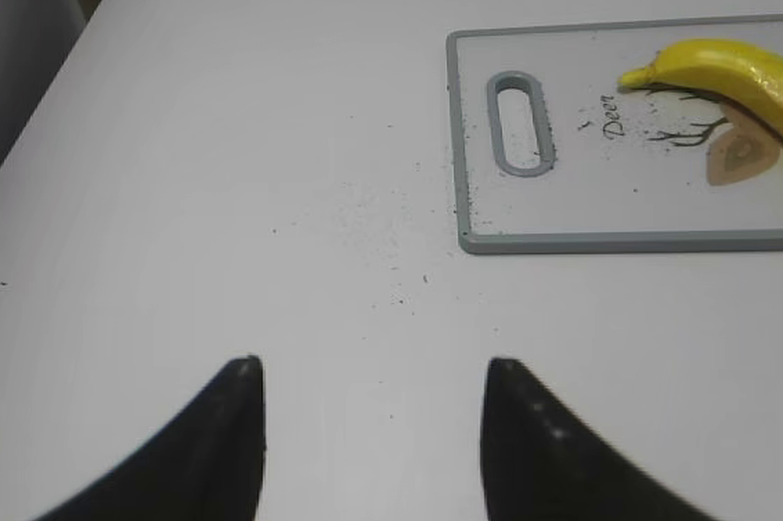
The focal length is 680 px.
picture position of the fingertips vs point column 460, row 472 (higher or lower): Higher
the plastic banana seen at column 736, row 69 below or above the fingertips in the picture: Above
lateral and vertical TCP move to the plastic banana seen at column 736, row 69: Right by 9.6 inches, then up by 0.5 inches
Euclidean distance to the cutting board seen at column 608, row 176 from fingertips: 14.3 inches
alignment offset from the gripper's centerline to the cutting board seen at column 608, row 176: Right by 6.1 inches, then down by 2.0 inches
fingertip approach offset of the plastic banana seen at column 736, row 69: 14.3 inches
